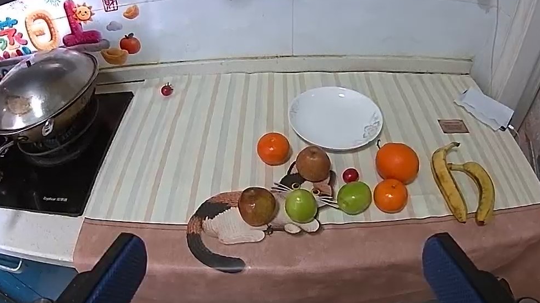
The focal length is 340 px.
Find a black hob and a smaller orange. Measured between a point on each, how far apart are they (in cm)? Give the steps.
Black hob: at (27, 186), depth: about 61.3 cm
Smaller orange: at (389, 196), depth: about 56.9 cm
Offset in the image plane: about 77.8 cm
Depth offset = 61.3 - 56.9 = 4.4 cm
Straight-line distance = sqrt(offset in the image plane^2 + depth offset^2) = sqrt(77.8^2 + 4.4^2) = 77.9 cm
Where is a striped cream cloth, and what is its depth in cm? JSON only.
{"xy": [184, 148], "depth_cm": 70.8}
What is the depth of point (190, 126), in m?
0.76
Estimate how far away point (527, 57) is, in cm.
72.4
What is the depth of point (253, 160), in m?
0.68
